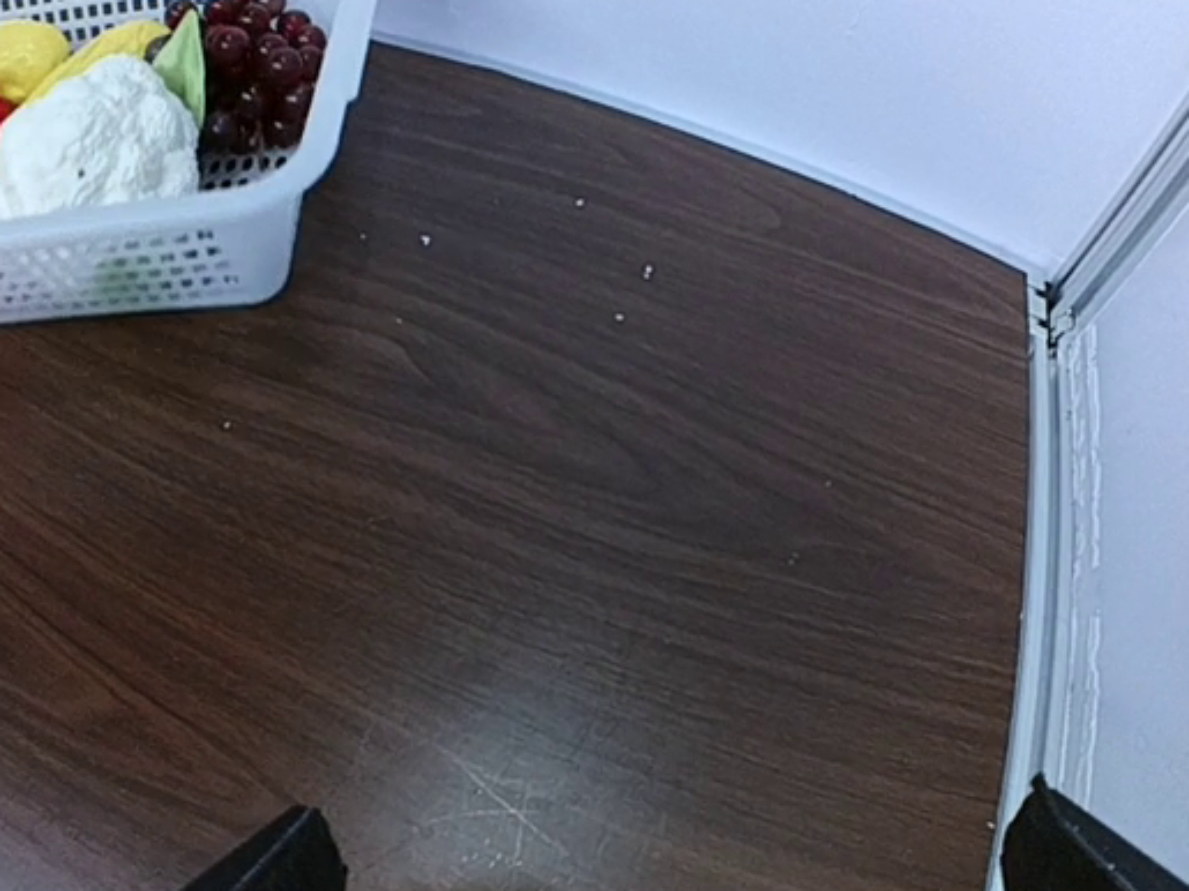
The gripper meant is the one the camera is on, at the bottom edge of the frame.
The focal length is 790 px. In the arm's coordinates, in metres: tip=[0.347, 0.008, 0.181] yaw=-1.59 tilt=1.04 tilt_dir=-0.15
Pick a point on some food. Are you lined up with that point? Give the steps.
Food: pixel (107, 139)
Where the gripper would land if lowered vertically: (567, 889)
Error right in the image: about -0.244 m
Error up in the image: about 0.268 m
Image right, in the arm's axes = (cos(yaw), sin(yaw)) = (cos(-1.59), sin(-1.59)) = (-0.019, -1.000)
Image up, in the arm's axes = (-sin(yaw), cos(yaw)) = (1.000, -0.019)
Move = error right * image right + error up * image up = -0.244 * (-0.019, -1.000) + 0.268 * (1.000, -0.019) = (0.273, 0.239) m
Goal = tip + move = (0.347, 0.008) + (0.273, 0.239) = (0.620, 0.247) m
Distance to move = sqrt(0.273^2 + 0.239^2) = 0.363 m
Lined up (within 0.02 m)? 0.363 >= 0.02, so no
